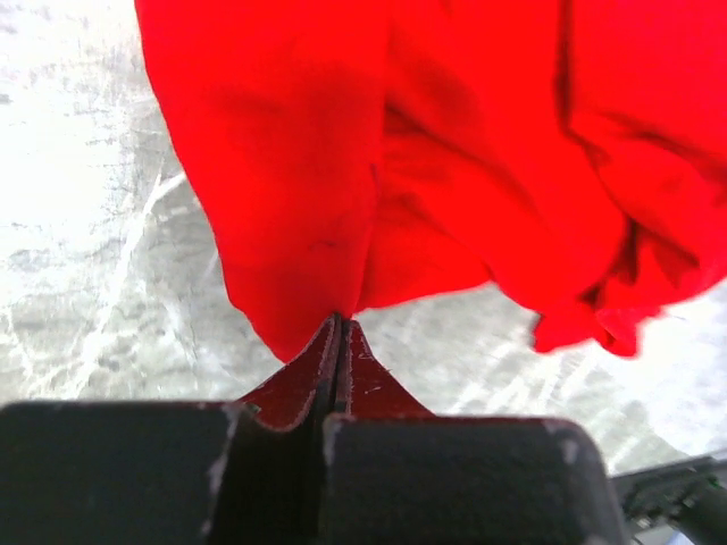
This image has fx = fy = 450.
closest to lens, pixel (150,31) or pixel (328,352):
Pixel (328,352).
pixel (349,219) camera depth:
16.9 centimeters.
depth at pixel (309,95):
15.0 centimeters.
pixel (40,135) depth estimate:
14.1 centimeters.
distant one of pixel (669,215), pixel (618,382):
Pixel (618,382).
